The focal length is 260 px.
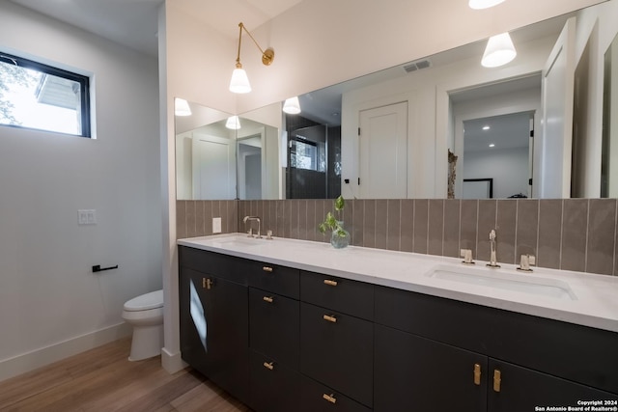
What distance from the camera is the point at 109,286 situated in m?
2.35

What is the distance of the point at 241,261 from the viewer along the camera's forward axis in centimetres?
154

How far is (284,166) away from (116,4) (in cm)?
166

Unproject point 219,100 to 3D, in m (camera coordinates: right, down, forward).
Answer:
(-0.78, -0.92, 2.29)

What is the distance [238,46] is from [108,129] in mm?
1371

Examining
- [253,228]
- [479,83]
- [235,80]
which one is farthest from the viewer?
[253,228]

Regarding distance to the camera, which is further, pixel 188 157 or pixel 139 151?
pixel 139 151

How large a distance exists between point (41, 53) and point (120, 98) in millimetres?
538

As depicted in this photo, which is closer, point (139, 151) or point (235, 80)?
point (235, 80)

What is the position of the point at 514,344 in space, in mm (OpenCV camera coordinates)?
(603, 409, 771)

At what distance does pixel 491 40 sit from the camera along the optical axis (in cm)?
123

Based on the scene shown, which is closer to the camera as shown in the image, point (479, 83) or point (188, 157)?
point (479, 83)

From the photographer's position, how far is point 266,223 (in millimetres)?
2266

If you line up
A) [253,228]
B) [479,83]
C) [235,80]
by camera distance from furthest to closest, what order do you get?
[253,228], [235,80], [479,83]

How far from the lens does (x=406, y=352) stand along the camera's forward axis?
0.95 m

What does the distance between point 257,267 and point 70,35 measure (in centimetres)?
247

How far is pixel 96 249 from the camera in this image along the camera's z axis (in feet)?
7.44

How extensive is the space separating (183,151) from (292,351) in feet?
5.39

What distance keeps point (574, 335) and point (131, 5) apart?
9.68 feet

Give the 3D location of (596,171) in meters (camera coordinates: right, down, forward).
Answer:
(1.15, -0.14, 1.05)

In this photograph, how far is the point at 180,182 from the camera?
2010 millimetres

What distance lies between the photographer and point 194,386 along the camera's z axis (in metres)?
1.80

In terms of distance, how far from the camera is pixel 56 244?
2061mm
